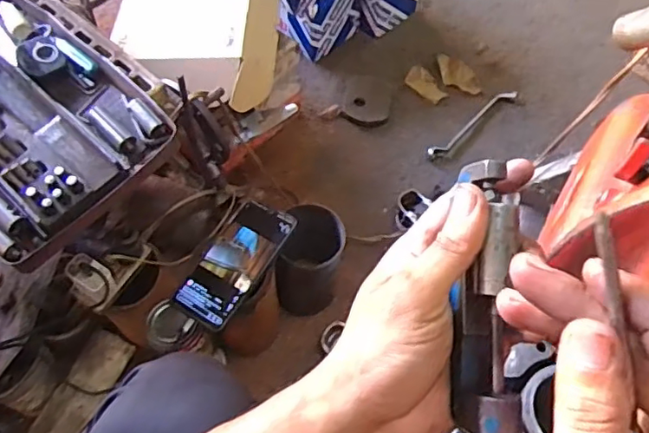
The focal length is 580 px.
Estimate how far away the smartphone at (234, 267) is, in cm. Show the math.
Opposite edges: (274, 209), (196, 321)
Actual size parallel to the image plane ≈ 16.6 cm
Size in pixels = √((274 − 196)² + (321 − 209)²) = 136 px
Distance from the camera = focal length × actual size / size in pixels = 580 × 16.6 / 136 = 70.8 cm
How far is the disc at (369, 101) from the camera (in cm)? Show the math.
Opposite edges: (340, 101), (392, 101)
Actual size parallel to the image plane ≈ 9.6 cm
Size in pixels = 392 − 340 = 52 px
Distance from the camera = focal length × actual size / size in pixels = 580 × 9.6 / 52 = 107.1 cm
